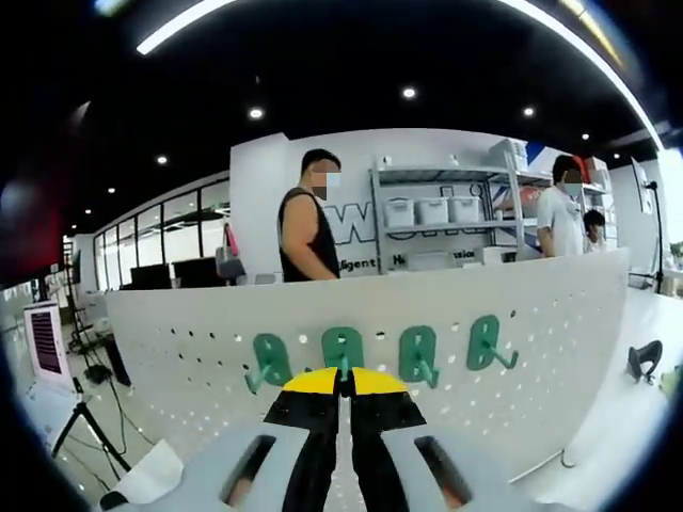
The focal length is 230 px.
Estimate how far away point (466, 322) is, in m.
0.134
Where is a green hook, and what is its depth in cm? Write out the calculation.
Location: (342, 350)
Edge pixels: (323, 355), (362, 353)
Apparent span = sqrt((362 - 323)**2 + (355 - 353)**2) = 39 px
True span ~ 2.5 cm
Distance from the camera = focal length * true span / apparent span = 230 * 2.5 / 39 = 14.7 cm
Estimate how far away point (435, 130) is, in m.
2.369
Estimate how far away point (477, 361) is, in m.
0.136
